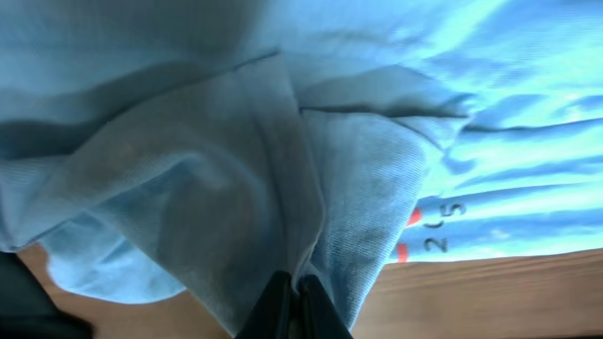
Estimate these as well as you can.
What's the z-distance of the point at (538, 207) from the camera?
(A) 154.4cm
(B) 80.3cm
(C) 21.7cm
(D) 41.7cm
Answer:
(C) 21.7cm
which of the point at (479, 10) and the point at (132, 313) does the camera see from farther away
(A) the point at (479, 10)
(B) the point at (132, 313)
Answer:
(B) the point at (132, 313)
I'd like the distance from the camera to the point at (196, 226).
(A) 10.8cm
(B) 6.8cm
(C) 27.4cm
(D) 17.2cm
Answer:
(D) 17.2cm
If I'm looking through this camera, how far away is the point at (330, 67)?
(A) 71.0cm
(B) 42.8cm
(C) 15.5cm
(D) 25.7cm
Answer:
(C) 15.5cm
